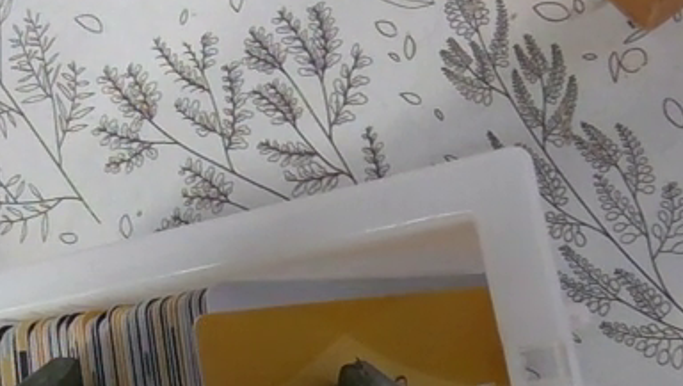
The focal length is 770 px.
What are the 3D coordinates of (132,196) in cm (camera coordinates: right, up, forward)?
(-6.4, -0.1, 23.0)

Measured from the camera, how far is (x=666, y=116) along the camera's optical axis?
201mm

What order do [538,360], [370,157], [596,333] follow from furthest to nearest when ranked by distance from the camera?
1. [370,157]
2. [596,333]
3. [538,360]

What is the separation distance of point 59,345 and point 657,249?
0.14m

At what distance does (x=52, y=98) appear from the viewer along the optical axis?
24.4cm

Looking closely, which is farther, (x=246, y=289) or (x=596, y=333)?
(x=596, y=333)

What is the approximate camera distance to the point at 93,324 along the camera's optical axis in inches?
5.55

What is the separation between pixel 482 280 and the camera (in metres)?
0.14

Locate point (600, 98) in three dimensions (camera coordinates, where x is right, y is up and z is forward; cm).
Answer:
(6.2, 2.2, 20.6)

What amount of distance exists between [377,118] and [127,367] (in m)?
0.11

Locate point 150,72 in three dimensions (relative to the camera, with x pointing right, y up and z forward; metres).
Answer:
(-0.060, 0.037, 0.237)

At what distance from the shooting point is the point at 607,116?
204 mm

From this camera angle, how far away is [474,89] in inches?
8.38

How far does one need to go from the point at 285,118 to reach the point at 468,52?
0.05 meters

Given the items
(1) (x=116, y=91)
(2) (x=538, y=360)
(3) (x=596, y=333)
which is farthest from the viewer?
(1) (x=116, y=91)

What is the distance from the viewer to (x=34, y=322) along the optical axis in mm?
145

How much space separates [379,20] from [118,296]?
11.7 cm

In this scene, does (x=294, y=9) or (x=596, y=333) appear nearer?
(x=596, y=333)

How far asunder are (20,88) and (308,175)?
0.347ft

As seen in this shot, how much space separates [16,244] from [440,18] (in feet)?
0.48

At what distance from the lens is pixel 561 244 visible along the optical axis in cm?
20.0

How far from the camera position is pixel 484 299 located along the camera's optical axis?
0.460 ft

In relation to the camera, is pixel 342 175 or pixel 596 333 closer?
pixel 596 333
